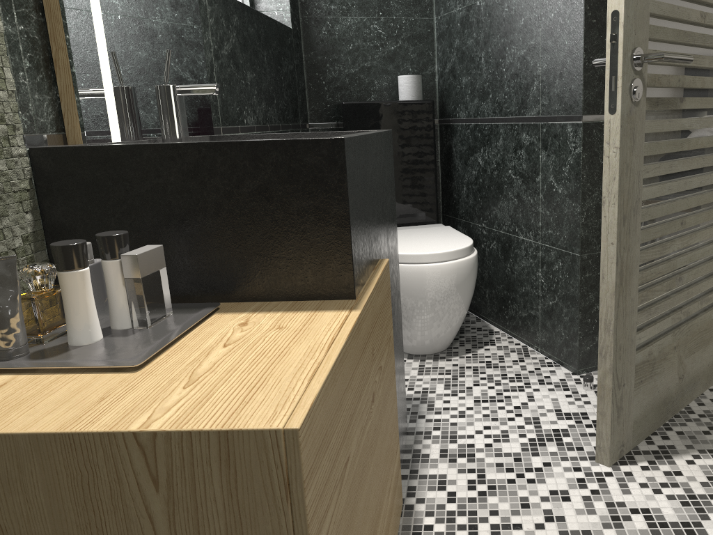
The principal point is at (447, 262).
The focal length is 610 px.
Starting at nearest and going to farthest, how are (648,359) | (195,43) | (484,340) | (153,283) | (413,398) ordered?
(195,43), (648,359), (413,398), (484,340), (153,283)

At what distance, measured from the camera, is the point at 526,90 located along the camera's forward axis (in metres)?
2.66

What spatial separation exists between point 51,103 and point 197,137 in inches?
22.8

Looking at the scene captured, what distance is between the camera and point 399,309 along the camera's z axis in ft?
6.59

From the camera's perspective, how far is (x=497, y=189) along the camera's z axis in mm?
3005

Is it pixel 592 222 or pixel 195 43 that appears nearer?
pixel 195 43

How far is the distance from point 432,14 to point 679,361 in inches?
90.7

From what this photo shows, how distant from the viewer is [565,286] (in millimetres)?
2583

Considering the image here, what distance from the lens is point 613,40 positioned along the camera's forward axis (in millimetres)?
1627

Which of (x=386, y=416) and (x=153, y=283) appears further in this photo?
(x=153, y=283)

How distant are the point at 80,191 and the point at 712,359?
2.21 metres

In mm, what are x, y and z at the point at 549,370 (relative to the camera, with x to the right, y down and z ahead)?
(444, 467, 2652)

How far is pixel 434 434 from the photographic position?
2145 mm

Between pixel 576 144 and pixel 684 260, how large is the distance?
63cm

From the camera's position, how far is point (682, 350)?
2187 millimetres

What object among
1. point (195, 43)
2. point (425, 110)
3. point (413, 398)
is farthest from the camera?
point (425, 110)

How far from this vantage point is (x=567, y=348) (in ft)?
8.62

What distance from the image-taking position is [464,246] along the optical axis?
2648 millimetres

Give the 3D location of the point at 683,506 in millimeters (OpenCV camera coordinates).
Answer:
(661, 685, 1709)

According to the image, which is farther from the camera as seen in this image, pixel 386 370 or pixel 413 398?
pixel 413 398

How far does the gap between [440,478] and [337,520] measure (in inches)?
40.0

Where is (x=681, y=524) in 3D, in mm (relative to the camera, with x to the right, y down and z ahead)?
(627, 704, 1635)

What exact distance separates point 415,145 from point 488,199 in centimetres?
52
